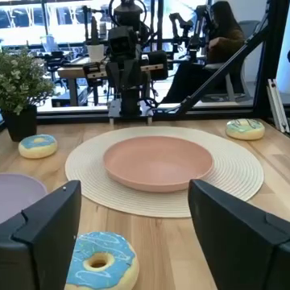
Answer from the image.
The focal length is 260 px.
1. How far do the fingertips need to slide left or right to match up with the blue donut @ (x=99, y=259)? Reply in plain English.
From here, 24 mm left.
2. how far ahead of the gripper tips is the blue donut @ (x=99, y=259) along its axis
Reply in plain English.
About 113 mm, forward only.
